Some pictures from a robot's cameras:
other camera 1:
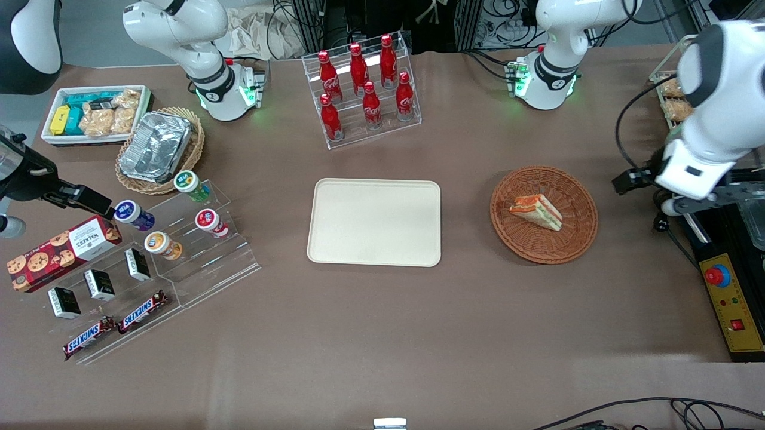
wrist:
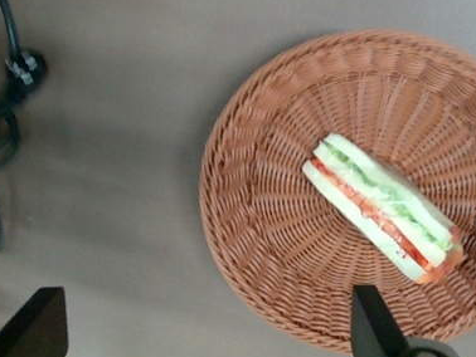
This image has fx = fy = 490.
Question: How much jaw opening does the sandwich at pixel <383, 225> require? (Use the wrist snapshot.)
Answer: 5.3 centimeters, roughly.

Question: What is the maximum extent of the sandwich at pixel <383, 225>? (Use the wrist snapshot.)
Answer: Roughly 15.0 centimeters at its longest.

